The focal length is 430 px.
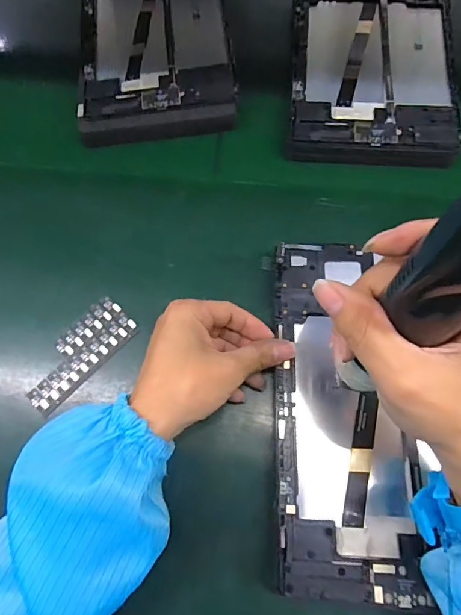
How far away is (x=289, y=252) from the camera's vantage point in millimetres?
340

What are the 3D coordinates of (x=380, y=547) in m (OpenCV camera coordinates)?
(0.095, 0.153, 0.282)

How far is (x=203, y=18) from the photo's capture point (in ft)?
1.408

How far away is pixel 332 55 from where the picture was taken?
0.404m

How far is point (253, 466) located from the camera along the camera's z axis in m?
0.326

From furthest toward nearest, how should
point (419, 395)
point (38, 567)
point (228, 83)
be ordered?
1. point (228, 83)
2. point (38, 567)
3. point (419, 395)

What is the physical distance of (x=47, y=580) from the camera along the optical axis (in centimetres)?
23.2

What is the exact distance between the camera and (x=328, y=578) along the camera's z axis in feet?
0.905

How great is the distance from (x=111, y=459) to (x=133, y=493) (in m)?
0.022

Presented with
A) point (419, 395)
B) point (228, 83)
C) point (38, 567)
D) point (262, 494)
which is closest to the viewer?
point (419, 395)

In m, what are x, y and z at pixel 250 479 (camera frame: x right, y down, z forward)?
(0.014, 0.127, 0.324)

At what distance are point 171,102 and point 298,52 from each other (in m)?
0.131

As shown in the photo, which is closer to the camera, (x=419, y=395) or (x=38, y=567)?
(x=419, y=395)

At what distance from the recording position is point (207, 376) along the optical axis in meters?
0.276

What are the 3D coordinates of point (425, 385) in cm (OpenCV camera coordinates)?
(8.2, 3.3, 18.4)

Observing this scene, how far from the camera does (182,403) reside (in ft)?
0.870

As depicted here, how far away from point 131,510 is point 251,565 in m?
0.121

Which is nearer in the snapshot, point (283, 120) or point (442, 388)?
point (442, 388)

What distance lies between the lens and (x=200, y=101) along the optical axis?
15.74 inches

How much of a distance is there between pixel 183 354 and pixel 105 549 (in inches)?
4.56

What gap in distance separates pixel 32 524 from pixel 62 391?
0.393ft

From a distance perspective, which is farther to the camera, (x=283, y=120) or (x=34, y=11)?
(x=34, y=11)

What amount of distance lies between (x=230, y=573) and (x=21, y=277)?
287 millimetres
